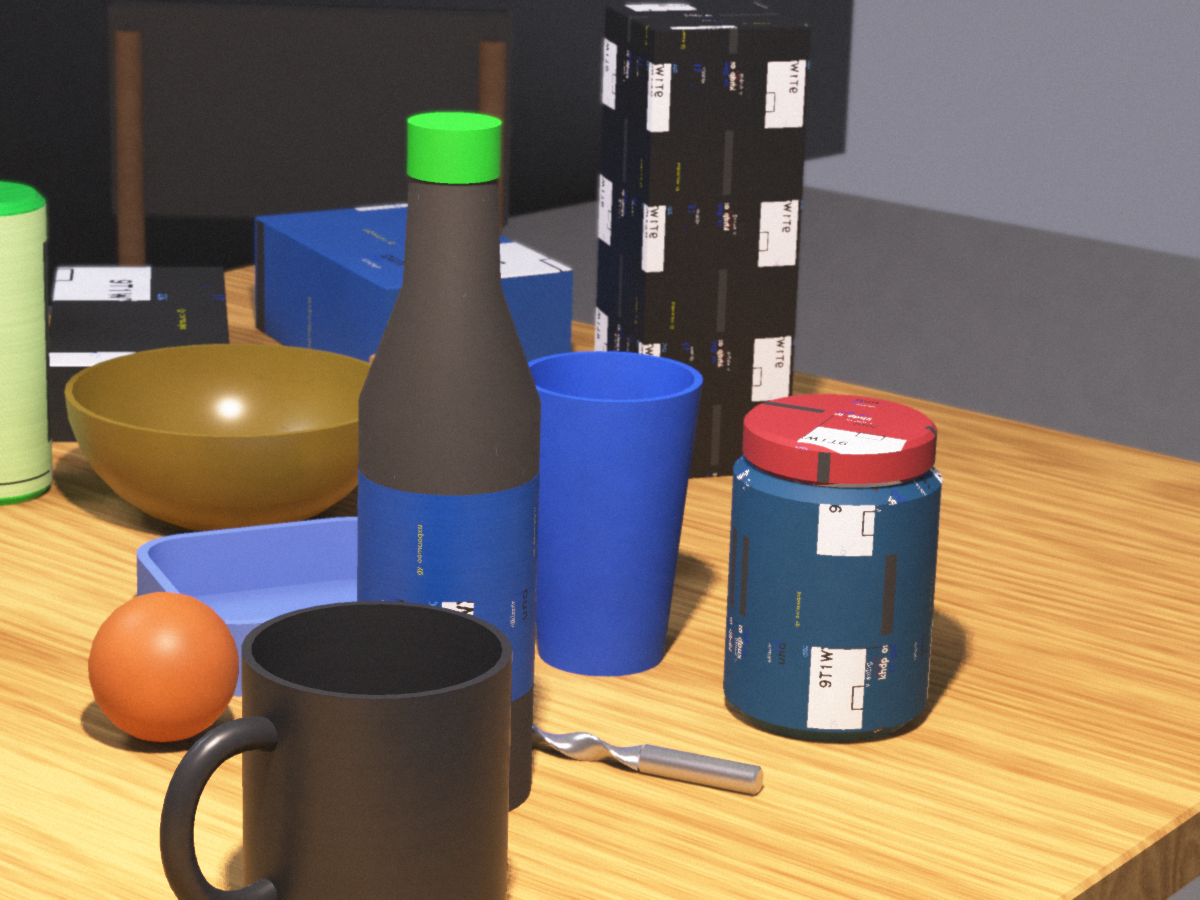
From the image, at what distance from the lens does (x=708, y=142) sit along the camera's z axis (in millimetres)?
1309

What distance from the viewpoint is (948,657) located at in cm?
115.0

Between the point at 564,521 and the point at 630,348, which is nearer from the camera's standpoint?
the point at 564,521

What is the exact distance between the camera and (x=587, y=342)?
1.576 m

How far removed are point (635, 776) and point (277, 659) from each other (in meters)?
0.171

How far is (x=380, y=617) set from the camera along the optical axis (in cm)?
92.6

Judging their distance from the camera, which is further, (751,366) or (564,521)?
(751,366)

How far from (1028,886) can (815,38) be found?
568.7cm

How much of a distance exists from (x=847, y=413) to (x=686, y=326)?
26.9 cm

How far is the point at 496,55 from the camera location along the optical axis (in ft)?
10.147

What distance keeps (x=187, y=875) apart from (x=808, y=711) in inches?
11.08

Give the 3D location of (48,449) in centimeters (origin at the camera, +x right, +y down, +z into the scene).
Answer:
(-24.1, 0.0, 129.9)

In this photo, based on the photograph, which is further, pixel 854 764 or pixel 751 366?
pixel 751 366

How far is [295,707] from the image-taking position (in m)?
0.858

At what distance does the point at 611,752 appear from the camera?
1034 millimetres

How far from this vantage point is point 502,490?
3.153 feet

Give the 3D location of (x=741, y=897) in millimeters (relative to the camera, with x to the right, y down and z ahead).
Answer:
(45, 142, 943)
